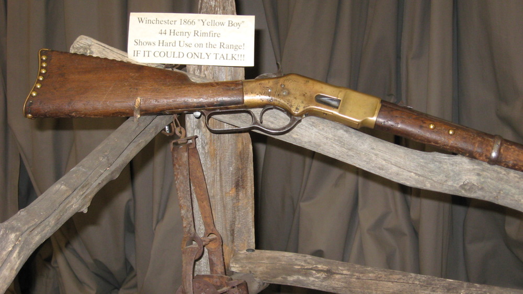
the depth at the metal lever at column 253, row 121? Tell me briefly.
That's 88.3 cm.

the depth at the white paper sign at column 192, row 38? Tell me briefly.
That's 90.9 cm.

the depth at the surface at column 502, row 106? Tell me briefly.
That's 102.1 cm.

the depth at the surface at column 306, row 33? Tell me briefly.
That's 111.4 cm.

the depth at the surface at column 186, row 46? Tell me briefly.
That's 91.1 cm.

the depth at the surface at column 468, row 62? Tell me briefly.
That's 106.1 cm.

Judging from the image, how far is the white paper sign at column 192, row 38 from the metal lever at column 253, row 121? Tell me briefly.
About 17.7 cm, straight-line.

